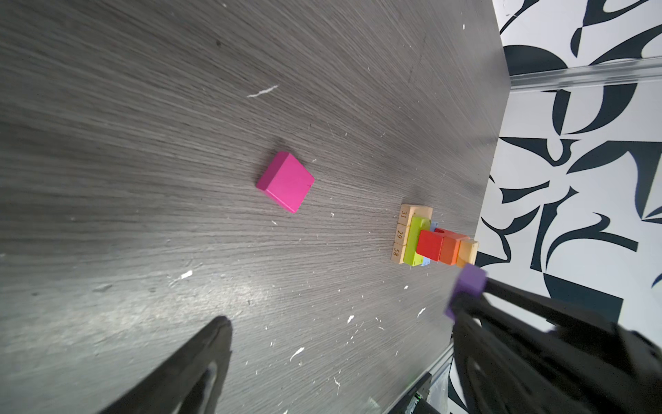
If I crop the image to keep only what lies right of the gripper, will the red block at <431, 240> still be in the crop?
yes
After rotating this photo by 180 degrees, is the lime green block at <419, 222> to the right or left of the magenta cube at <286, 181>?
left
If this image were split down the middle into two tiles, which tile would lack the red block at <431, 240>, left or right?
left
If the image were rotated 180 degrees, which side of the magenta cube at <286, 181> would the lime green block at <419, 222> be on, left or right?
left
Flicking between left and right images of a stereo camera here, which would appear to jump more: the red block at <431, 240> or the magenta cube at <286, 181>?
the magenta cube
